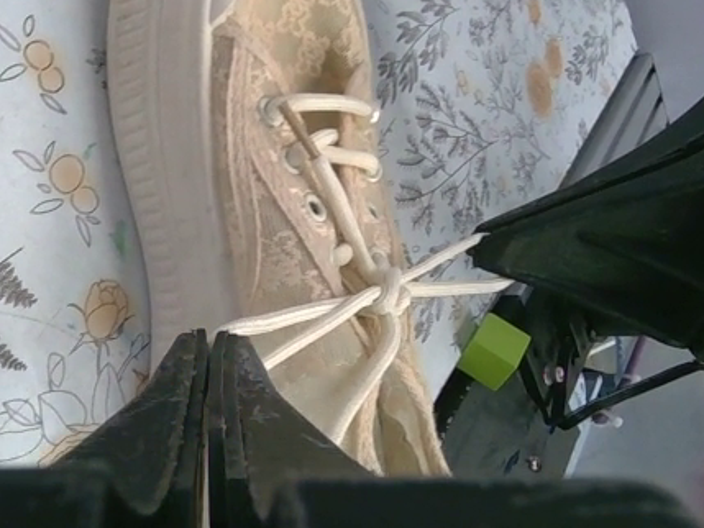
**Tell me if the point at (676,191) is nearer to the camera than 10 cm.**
no

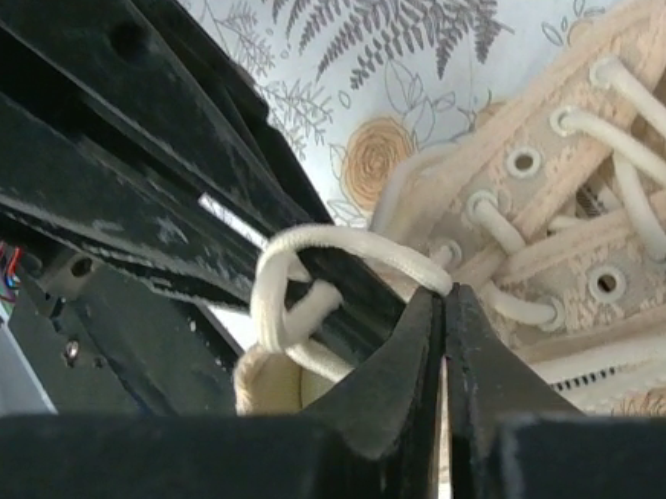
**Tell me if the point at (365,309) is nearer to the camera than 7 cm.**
no

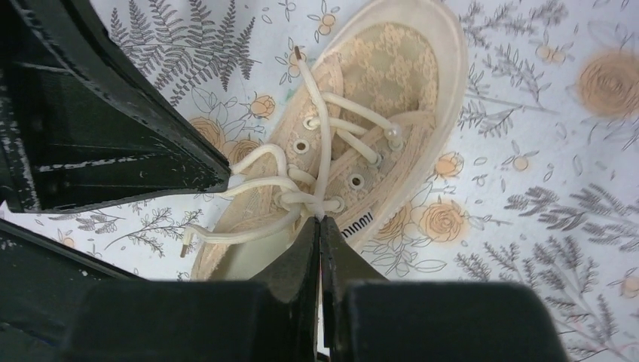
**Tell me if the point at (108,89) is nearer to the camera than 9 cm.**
no

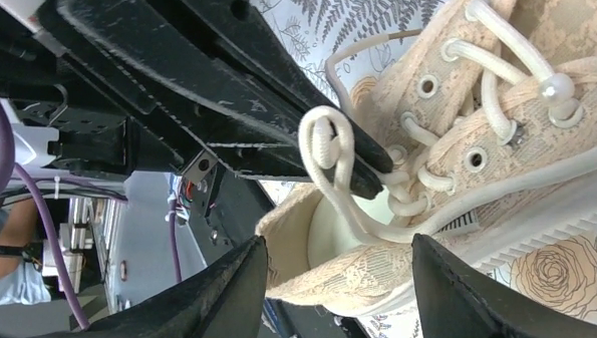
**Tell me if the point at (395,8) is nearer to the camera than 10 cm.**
no

